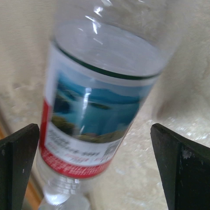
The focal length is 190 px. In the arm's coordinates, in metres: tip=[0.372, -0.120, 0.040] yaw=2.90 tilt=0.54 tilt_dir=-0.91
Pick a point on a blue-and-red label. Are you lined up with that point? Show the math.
Blue-and-red label: pixel (95, 105)
Where the gripper would land: (94, 127)
Error right in the picture ≈ 0.012 m
Error up in the picture ≈ 0.037 m
Picture right, in the arm's axes = (cos(yaw), sin(yaw)) = (cos(2.90), sin(2.90)) = (-0.971, 0.239)
Picture up, in the arm's axes = (-sin(yaw), cos(yaw)) = (-0.239, -0.971)
Move = error right · picture right + error up · picture up = 0.012 · (-0.971, 0.239) + 0.037 · (-0.239, -0.971) = (-0.020, -0.033) m
New position = tip + move = (0.372, -0.120) + (-0.020, -0.033) = (0.352, -0.153) m
Length of the move = √((-0.020)² + (-0.033)²) = 0.039 m
Lined up (within 0.02 m)? 0.039 ≥ 0.02, so no
